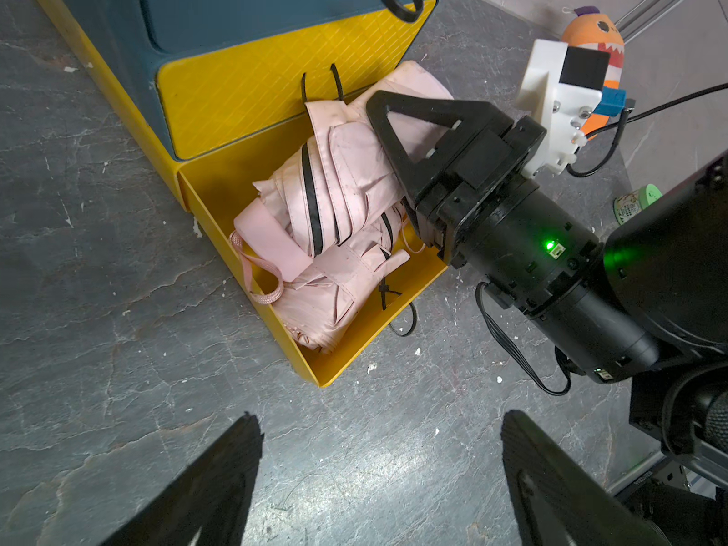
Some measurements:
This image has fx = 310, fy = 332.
Prompt: Measure how much further back the yellow drawer at pixel column 324, row 374 is relative to point column 699, row 442. Give it in cm. Answer in JSON.
Response: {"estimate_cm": 8.0}

Prompt: In terms of depth, which comes first from the camera: point column 247, row 345 or the top pink umbrella at pixel column 347, row 164? Answer in JSON.
Response: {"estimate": "top pink umbrella at pixel column 347, row 164"}

Prompt: farther from camera: point column 36, row 358 or point column 130, row 150? Answer in JSON.
Response: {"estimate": "point column 130, row 150"}

Prompt: Judging by depth only, is point column 512, row 418 nearer to the viewer than point column 725, row 61? Answer in JSON.
Response: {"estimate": true}

